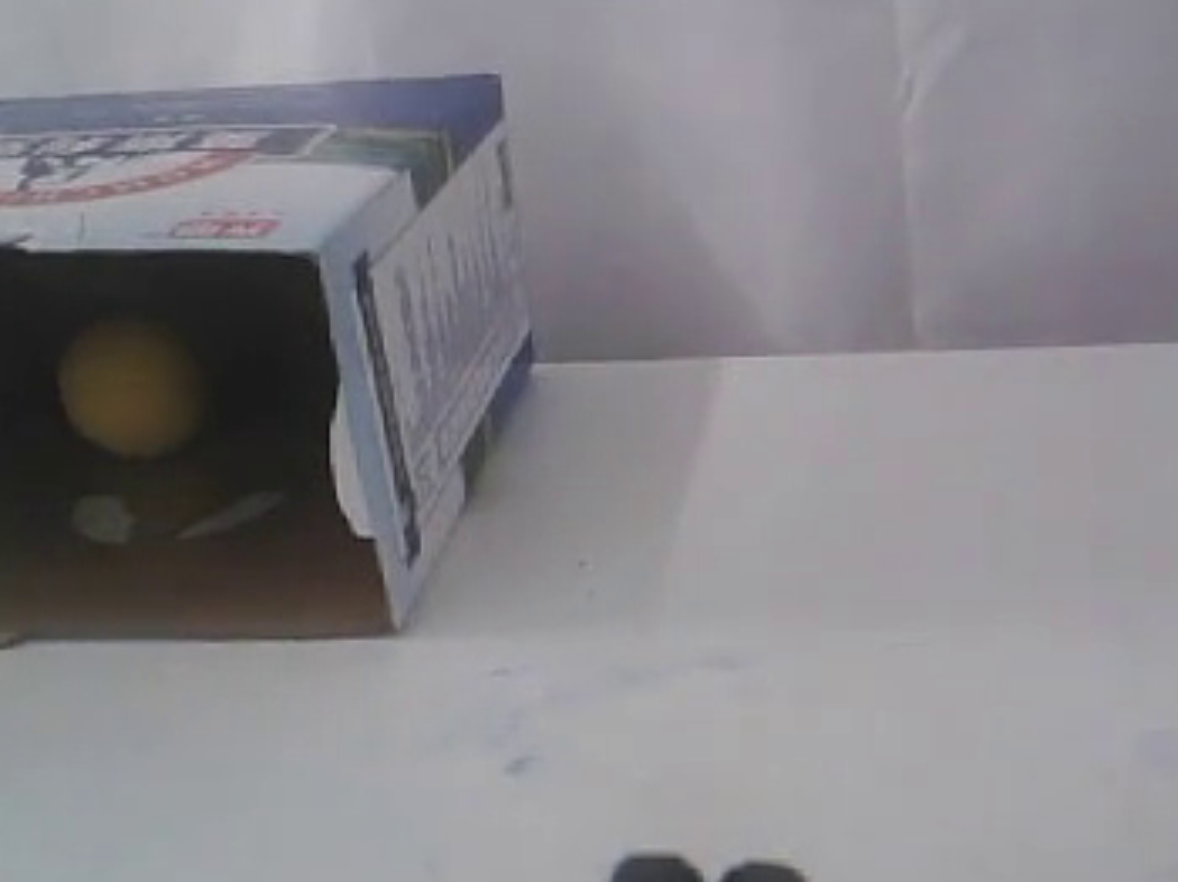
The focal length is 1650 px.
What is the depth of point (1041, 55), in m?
0.74
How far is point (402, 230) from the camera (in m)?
0.55
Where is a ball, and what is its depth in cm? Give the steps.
Position in the image: (132, 382)
Edge pixels: (131, 318), (131, 456)
Size in pixels = 456 − 318 = 138 px
Physical size ≈ 5.5 cm
Distance from the camera = focal length × physical size / size in pixels = 1650 × 5.5 / 138 = 65.8 cm
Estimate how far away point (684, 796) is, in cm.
45.9
